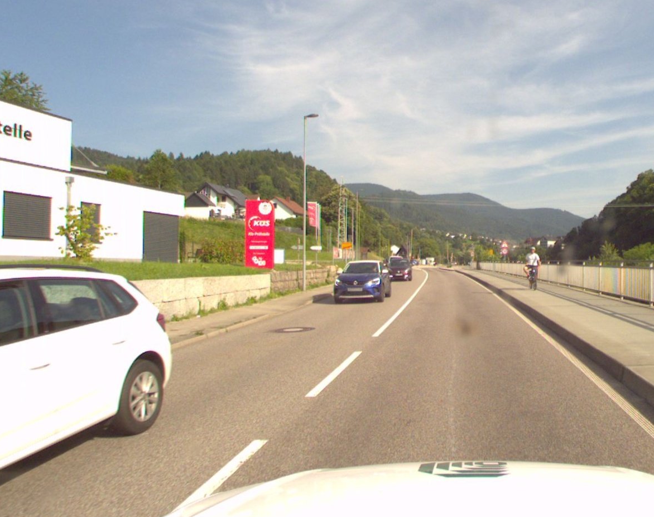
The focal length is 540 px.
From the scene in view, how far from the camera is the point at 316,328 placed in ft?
42.1

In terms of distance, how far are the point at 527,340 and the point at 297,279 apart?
17.4 m

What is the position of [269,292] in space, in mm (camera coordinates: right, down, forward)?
(-2018, 1313, 22104)

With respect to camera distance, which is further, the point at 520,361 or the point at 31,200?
the point at 31,200

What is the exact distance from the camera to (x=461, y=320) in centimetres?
1304

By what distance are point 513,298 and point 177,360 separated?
14.2 meters

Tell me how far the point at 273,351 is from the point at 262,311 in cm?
763

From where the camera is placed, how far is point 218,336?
40.5 ft

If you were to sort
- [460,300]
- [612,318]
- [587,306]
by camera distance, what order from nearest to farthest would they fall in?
[612,318]
[587,306]
[460,300]

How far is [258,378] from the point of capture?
765cm

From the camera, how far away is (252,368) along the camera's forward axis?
8402mm

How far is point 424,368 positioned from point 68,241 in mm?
13843

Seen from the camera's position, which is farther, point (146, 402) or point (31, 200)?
point (31, 200)

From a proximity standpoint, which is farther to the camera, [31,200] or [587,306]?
[31,200]

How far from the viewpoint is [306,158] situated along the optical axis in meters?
26.3

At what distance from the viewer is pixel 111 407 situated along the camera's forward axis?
16.8ft

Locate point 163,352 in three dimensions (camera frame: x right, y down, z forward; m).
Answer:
(-1.51, 0.90, 5.82)

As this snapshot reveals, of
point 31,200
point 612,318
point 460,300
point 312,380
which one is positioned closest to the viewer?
point 312,380

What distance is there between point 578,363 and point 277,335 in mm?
6698

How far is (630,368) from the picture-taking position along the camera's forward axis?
5.72 metres

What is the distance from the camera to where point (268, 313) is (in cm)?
1660

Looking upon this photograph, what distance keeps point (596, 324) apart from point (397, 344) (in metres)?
3.91

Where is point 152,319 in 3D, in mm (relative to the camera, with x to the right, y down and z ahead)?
(-1609, 581, 5797)
